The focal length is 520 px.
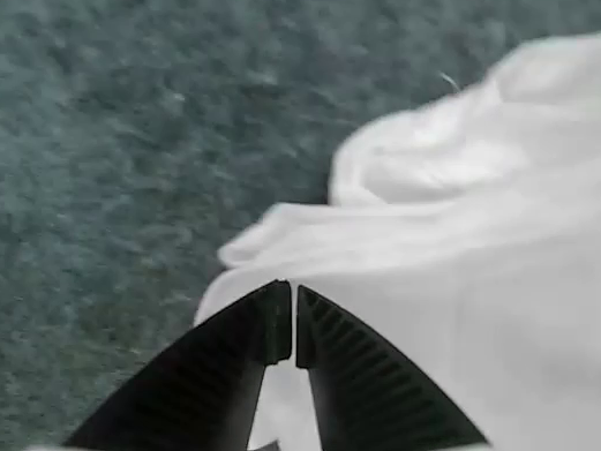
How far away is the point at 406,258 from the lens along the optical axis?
0.487 ft

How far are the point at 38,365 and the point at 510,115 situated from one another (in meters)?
0.171

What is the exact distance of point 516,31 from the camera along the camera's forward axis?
0.129 metres

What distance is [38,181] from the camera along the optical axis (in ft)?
0.507

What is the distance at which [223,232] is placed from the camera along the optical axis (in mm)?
158

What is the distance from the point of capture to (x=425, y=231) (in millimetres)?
145

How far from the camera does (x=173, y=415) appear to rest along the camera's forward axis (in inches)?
3.47

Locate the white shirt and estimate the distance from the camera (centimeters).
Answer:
(526, 282), 15.1 centimeters

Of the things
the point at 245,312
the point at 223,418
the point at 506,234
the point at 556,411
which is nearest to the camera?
the point at 223,418

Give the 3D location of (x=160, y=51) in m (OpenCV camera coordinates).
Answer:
(-0.036, -0.045, 0.136)

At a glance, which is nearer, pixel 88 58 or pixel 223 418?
pixel 223 418

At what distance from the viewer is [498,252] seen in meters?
0.146

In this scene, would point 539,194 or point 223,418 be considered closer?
point 223,418

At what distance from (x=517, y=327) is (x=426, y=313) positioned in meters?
0.028

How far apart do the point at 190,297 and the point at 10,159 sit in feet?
0.213

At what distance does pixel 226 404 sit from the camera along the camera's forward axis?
9.3 cm

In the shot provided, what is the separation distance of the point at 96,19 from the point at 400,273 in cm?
10.6

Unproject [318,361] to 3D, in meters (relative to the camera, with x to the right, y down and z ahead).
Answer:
(0.004, 0.028, 0.107)
